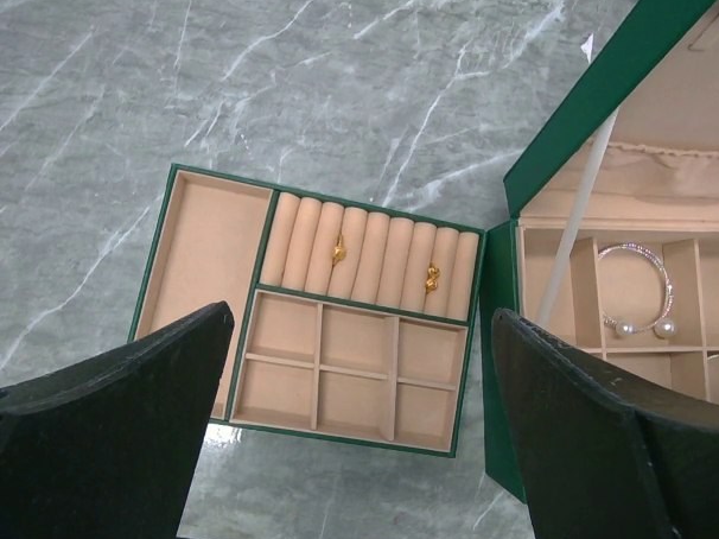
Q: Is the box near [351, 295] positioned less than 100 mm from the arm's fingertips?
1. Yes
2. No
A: 2
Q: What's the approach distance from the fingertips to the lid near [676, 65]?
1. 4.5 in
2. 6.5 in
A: 1
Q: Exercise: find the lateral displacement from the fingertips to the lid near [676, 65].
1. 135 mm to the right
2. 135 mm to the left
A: 1
